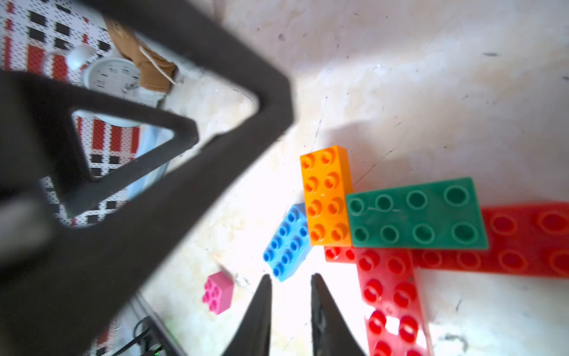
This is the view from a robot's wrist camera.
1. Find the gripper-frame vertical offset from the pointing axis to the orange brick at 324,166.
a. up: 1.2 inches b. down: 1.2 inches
a
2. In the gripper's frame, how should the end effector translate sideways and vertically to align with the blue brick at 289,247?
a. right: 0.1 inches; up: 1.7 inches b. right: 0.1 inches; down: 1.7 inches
b
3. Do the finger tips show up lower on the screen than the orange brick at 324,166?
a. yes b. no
a
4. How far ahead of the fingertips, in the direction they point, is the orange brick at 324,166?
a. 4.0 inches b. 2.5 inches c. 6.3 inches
b
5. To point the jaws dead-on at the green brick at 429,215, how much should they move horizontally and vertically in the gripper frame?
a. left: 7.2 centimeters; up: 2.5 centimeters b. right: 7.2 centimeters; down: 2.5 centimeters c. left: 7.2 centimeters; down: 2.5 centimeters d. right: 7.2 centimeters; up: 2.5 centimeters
d
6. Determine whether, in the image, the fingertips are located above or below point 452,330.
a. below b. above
b
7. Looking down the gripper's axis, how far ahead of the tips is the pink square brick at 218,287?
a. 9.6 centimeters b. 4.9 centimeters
a
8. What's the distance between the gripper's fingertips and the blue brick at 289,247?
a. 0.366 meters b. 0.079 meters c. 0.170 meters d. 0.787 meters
b
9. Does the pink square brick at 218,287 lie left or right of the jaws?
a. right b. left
b
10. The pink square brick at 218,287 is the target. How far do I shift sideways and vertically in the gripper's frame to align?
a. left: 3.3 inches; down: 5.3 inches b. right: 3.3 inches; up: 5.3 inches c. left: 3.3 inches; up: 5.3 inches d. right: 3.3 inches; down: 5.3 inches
a
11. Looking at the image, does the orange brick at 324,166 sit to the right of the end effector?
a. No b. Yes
b
